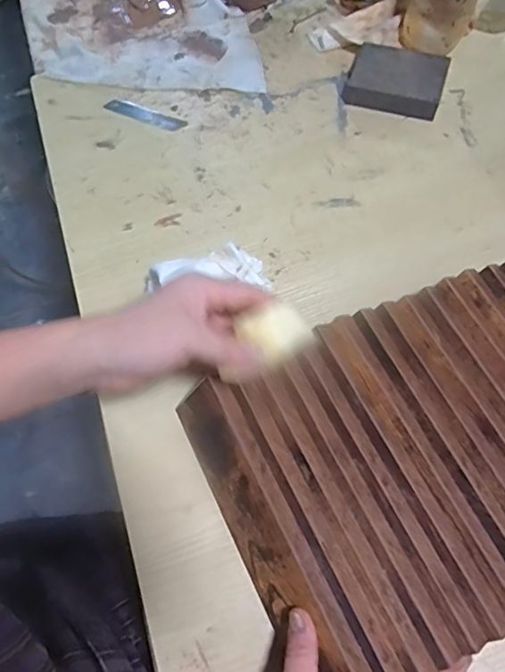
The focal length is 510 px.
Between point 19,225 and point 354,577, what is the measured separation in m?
1.68

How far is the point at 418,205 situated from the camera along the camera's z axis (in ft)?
1.69

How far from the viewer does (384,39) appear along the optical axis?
586 mm

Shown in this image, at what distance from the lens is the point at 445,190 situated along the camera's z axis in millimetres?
519

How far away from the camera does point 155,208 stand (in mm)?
531

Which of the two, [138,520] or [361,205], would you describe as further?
[361,205]

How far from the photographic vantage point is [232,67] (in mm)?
596

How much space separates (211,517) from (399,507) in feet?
0.50

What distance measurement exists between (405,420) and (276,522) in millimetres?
124

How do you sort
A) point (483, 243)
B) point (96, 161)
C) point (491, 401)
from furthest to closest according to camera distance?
point (96, 161) → point (483, 243) → point (491, 401)

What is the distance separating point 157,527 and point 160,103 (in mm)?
454

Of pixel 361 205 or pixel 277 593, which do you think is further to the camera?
pixel 361 205

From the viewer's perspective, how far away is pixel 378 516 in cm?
36.3

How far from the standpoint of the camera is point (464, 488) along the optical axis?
1.197 feet

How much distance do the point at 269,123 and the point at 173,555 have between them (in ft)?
1.49

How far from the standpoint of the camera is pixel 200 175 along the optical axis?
54.3cm

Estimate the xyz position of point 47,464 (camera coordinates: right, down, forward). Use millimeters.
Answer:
(-535, 337, 1322)

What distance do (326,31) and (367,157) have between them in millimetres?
187

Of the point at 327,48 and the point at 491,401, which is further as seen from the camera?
the point at 327,48

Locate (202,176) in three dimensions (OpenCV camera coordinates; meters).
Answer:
(-0.054, -0.171, 0.542)

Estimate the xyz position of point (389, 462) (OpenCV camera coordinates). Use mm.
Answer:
(102, 94, 376)

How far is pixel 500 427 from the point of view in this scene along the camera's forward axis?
0.38m

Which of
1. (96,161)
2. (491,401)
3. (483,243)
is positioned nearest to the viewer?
(491,401)
